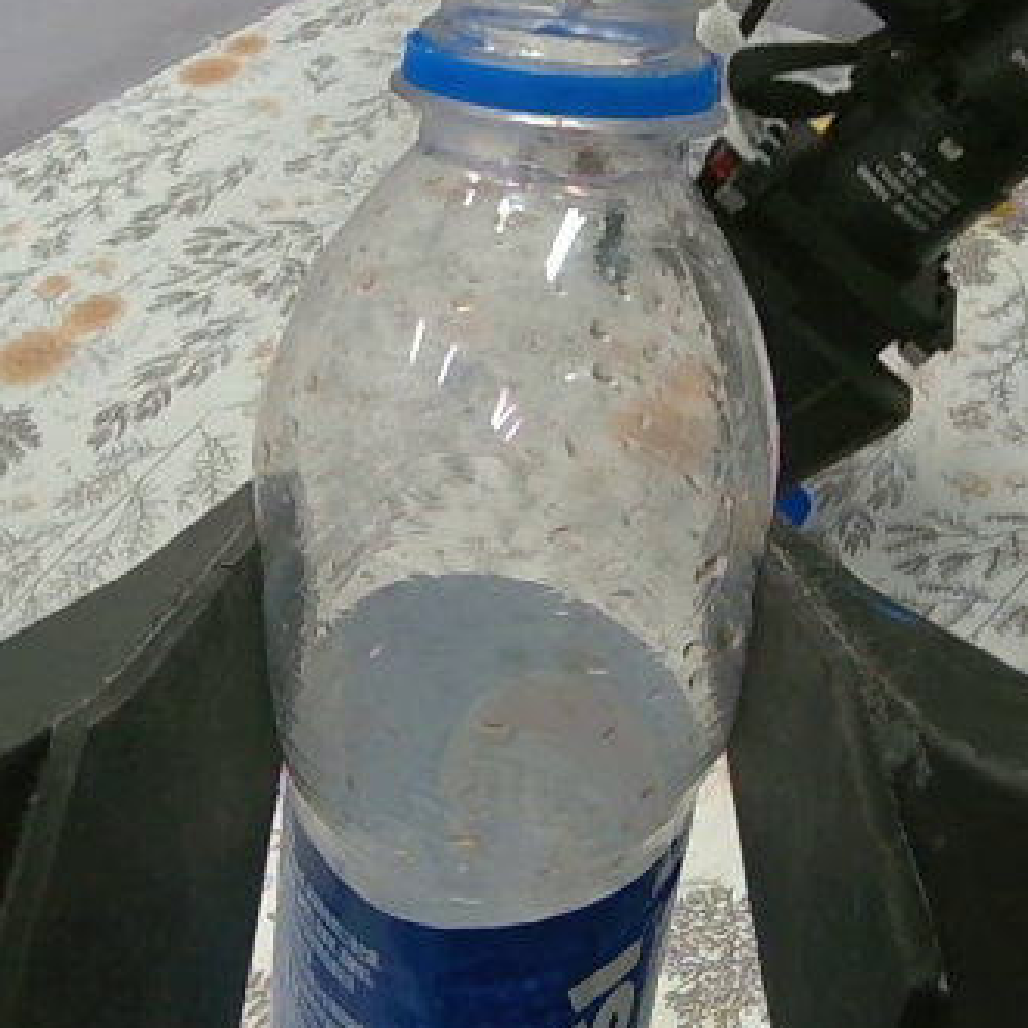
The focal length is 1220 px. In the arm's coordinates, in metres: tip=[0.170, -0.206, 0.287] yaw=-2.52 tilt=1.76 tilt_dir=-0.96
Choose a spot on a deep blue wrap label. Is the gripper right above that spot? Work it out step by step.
Deep blue wrap label: pixel (389, 1004)
Where the gripper would land: (507, 509)
Gap right in the image ≈ -0.013 m
Gap up in the image ≈ -0.050 m
Image right, in the arm's axes = (cos(yaw), sin(yaw)) = (cos(-2.52), sin(-2.52)) = (-0.813, -0.582)
Image up, in the arm's axes = (-sin(yaw), cos(yaw)) = (0.582, -0.813)
Move = gap right · image right + gap up · image up = -0.013 · (-0.813, -0.582) + (-0.050) · (0.582, -0.813) = (-0.019, 0.048) m
New position = tip + move = (0.170, -0.206) + (-0.019, 0.048) = (0.151, -0.158) m
Length of the move = √((-0.019)² + 0.048²) = 0.052 m
Lined up (within 0.02 m)? 0.052 ≥ 0.02, so no
